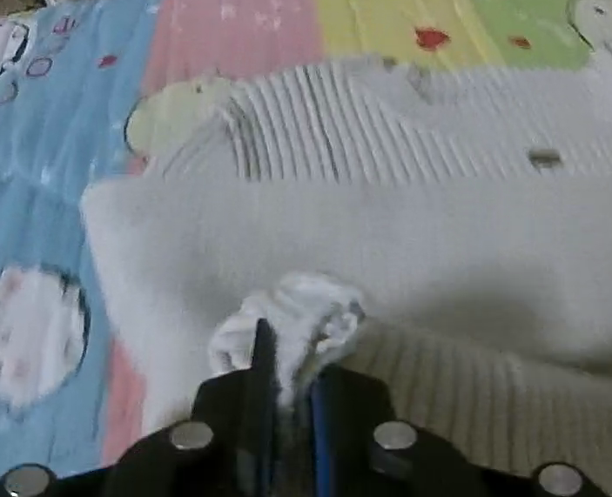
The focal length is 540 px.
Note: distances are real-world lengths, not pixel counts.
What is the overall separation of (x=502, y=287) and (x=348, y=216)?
0.216 ft

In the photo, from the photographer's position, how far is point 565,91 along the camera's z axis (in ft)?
0.933

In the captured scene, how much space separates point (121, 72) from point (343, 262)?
20.8cm

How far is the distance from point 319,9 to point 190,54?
0.096 metres

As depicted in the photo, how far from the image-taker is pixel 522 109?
27.6 centimetres

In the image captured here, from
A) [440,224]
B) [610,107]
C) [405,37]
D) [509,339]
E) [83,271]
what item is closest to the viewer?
[509,339]

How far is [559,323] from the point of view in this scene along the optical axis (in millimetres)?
184

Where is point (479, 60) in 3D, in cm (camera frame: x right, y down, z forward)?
(10.9, -11.5, 30.7)

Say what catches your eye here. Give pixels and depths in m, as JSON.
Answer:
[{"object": "cream ribbed knit sweater", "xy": [506, 230], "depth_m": 0.206}]

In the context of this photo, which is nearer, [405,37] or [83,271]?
[83,271]

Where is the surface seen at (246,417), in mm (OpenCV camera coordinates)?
(-10, 30, 90)

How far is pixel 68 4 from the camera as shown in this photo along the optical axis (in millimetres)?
371

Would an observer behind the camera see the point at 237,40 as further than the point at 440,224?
Yes

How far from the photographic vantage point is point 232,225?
20.2 cm

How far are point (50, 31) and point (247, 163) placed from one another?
22.7 centimetres

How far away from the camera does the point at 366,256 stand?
0.200m

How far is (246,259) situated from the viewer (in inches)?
7.61

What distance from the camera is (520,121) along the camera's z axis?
0.886 feet
